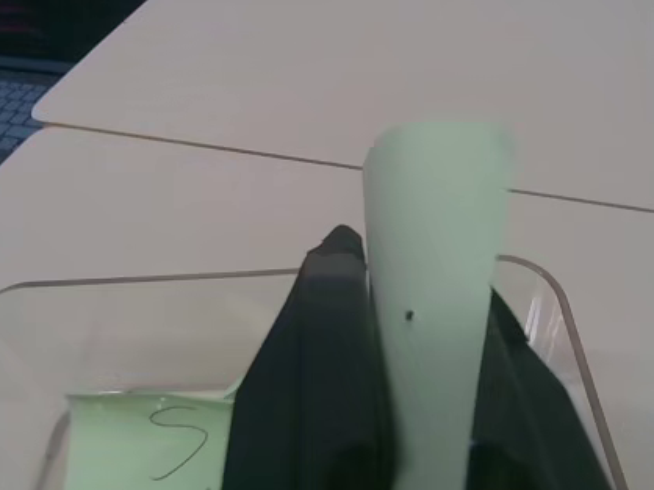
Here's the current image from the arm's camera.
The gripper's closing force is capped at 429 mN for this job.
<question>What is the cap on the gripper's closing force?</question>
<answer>429 mN</answer>
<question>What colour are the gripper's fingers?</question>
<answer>Black</answer>
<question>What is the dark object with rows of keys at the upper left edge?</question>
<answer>A laptop</answer>
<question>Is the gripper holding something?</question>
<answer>Yes</answer>
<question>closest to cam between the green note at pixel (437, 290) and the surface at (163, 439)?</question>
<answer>The green note at pixel (437, 290)</answer>
